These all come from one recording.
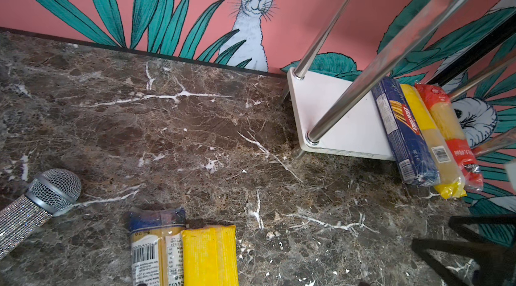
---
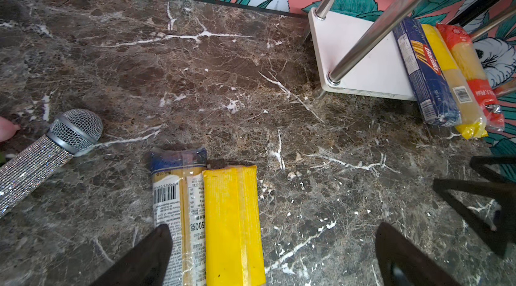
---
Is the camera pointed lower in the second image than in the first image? Yes.
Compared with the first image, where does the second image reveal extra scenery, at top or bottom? Bottom.
